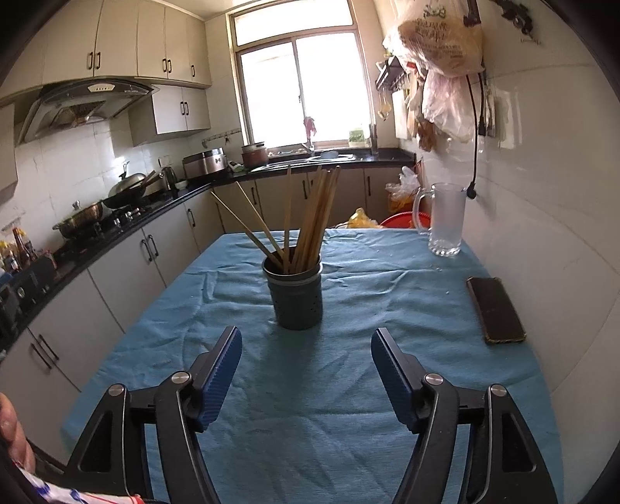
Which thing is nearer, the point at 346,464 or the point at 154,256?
the point at 346,464

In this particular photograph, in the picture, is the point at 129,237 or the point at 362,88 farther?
the point at 362,88

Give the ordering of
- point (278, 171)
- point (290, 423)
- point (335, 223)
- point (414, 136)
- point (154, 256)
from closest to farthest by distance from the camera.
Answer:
point (290, 423), point (414, 136), point (154, 256), point (278, 171), point (335, 223)

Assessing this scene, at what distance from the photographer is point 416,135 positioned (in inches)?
35.19

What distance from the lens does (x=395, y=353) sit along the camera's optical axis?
3.56 inches

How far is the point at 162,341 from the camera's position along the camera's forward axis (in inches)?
13.39

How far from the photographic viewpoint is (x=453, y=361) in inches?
9.90

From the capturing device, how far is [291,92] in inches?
66.72

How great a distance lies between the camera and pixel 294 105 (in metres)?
1.76

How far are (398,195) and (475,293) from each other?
1.00 metres

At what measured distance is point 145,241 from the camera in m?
1.02

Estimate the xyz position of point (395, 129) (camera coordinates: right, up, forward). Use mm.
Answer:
(712, 1109, 1573)

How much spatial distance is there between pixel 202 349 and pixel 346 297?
9.82 inches

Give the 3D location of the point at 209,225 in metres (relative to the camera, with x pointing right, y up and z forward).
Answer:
(-0.699, 0.306, 1.607)

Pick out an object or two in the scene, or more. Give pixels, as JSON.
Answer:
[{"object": "hanging bag", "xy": [441, 34]}]

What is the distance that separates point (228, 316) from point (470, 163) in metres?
0.82

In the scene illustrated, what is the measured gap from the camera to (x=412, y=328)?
31.6 cm

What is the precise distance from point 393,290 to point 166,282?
123.5 centimetres
